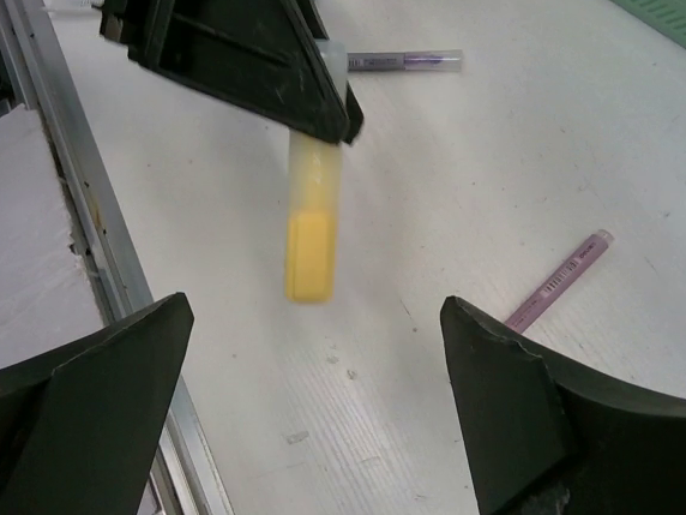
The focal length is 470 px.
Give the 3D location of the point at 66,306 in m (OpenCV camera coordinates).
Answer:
(-0.212, 0.038, 0.354)

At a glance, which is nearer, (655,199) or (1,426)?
(1,426)

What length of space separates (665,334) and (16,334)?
444mm

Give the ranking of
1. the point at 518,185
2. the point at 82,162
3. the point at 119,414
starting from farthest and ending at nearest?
1. the point at 82,162
2. the point at 518,185
3. the point at 119,414

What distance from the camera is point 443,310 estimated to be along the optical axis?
267mm

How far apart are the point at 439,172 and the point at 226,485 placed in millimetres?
243

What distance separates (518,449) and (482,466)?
25 mm

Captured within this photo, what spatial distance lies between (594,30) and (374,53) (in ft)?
0.47

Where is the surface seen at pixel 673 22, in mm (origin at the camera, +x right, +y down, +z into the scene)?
(198, -141, 281)

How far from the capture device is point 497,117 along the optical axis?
30.8cm

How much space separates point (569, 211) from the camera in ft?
0.93

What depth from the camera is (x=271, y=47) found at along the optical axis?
18.3 cm

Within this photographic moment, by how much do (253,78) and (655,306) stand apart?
0.792 feet

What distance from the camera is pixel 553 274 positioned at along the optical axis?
0.887 ft

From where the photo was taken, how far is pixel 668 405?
0.07 meters

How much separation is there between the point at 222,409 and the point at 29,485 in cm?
24.5

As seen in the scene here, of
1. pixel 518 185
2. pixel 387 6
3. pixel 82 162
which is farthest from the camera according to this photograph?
pixel 82 162

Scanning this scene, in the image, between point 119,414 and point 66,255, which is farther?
point 66,255

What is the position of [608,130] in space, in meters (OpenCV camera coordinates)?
(0.163, -0.078, 0.288)

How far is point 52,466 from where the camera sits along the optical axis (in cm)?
7.8

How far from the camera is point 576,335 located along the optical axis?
266mm

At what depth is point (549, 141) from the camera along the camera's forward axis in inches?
11.63

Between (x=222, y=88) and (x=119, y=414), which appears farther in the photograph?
(x=222, y=88)
